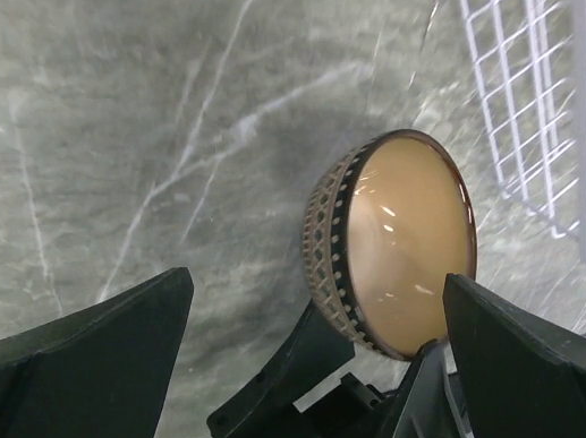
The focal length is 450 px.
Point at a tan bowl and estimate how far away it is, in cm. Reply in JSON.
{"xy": [389, 228], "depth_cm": 24.6}
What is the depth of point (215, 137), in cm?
25.3
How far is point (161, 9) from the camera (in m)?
0.21
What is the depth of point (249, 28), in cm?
23.6
